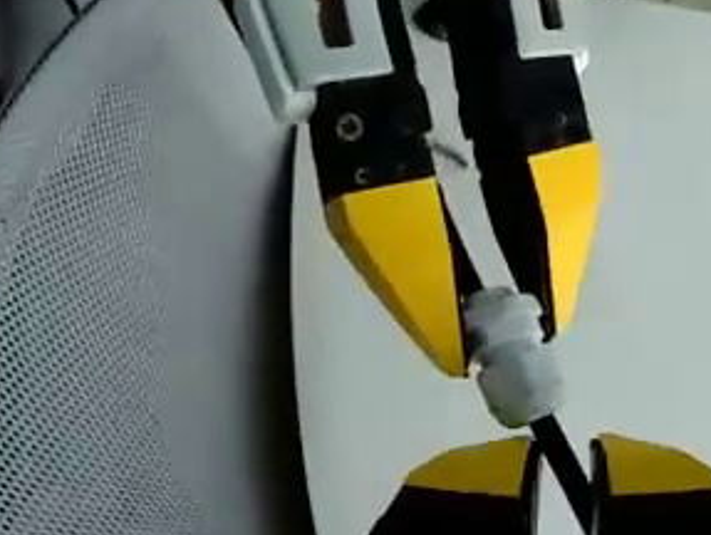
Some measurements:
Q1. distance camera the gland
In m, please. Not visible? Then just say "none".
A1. Approximately 0.114 metres

